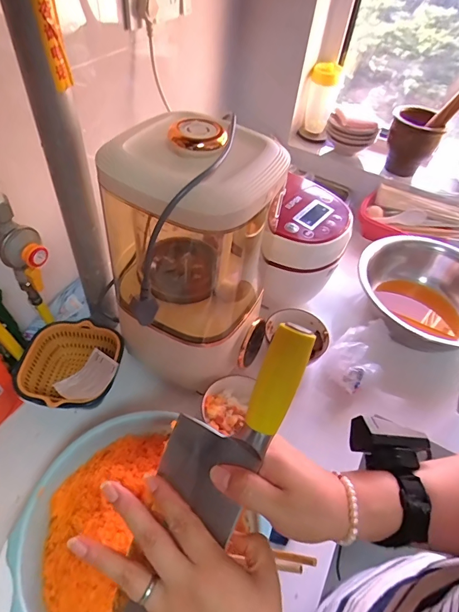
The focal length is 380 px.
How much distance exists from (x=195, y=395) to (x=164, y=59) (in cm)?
104.9

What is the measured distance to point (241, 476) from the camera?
297 mm

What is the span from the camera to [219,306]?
58.9cm

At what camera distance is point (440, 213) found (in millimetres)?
987

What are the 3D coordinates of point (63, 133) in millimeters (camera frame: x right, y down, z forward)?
(-192, -199, 445)

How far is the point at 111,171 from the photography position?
41.1 centimetres

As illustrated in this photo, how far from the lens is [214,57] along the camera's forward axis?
1.055 metres

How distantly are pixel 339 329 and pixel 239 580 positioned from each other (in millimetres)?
568

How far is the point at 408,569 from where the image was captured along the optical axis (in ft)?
1.342

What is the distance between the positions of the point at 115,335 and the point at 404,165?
0.913 metres

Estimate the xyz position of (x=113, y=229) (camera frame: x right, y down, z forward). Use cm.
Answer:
(-16.6, -11.0, 55.4)

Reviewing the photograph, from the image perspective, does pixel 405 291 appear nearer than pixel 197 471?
No

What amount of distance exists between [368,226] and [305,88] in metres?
0.441

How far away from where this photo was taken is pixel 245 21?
0.938m

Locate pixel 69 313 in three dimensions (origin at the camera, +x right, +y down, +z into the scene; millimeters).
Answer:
(-310, 15, 745)

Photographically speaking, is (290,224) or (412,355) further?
(412,355)

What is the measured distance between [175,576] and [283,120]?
110.6 cm

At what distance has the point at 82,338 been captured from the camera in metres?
0.661

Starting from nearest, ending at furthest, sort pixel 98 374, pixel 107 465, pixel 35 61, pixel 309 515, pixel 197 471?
1. pixel 309 515
2. pixel 197 471
3. pixel 35 61
4. pixel 107 465
5. pixel 98 374

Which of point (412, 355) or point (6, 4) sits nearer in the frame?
point (6, 4)

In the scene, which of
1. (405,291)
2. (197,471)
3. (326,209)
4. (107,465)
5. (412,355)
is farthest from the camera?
(405,291)

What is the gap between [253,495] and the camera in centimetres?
28.9

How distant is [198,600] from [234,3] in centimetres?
111.9
